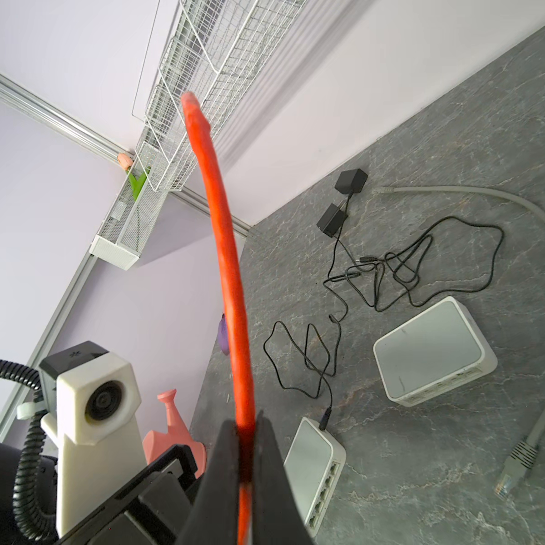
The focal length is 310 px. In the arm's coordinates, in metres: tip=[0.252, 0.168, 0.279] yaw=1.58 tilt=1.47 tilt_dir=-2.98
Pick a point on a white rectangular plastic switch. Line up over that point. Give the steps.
White rectangular plastic switch: at (433, 354)
Where the gripper would land: (240, 436)
Offset right in the image ≈ -0.023 m (measured parallel to the ground, though from here the point appears right of the landing spot)
Offset up in the image ≈ 0.141 m
Image right, in the arm's axes = (cos(yaw), sin(yaw)) = (cos(1.58), sin(1.58)) = (-0.009, 1.000)
Image up, in the arm's axes = (-sin(yaw), cos(yaw)) = (-1.000, -0.009)
Move = offset right × image right + offset up × image up = -0.023 × (-0.009, 1.000) + 0.141 × (-1.000, -0.009) = (-0.141, -0.024) m
New position = tip + move = (0.252, 0.168) + (-0.141, -0.024) = (0.111, 0.144) m
Distance to move = √((-0.141)² + (-0.024)²) = 0.143 m
Lined up already (within 0.02 m)? 0.143 ≥ 0.02, so no
